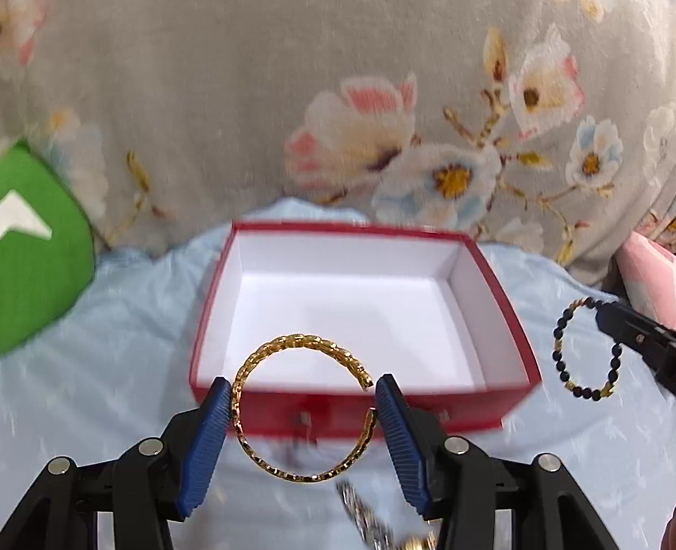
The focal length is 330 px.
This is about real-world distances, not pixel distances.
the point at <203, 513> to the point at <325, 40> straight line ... 50.4 cm.
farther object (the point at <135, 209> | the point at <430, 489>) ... The point at <135, 209>.
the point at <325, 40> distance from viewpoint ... 32.3 cm.
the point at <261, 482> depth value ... 24.6 cm.
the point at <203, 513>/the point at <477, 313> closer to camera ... The point at <203, 513>.
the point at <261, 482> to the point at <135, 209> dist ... 42.7 cm.
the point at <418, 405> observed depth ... 26.6 cm.
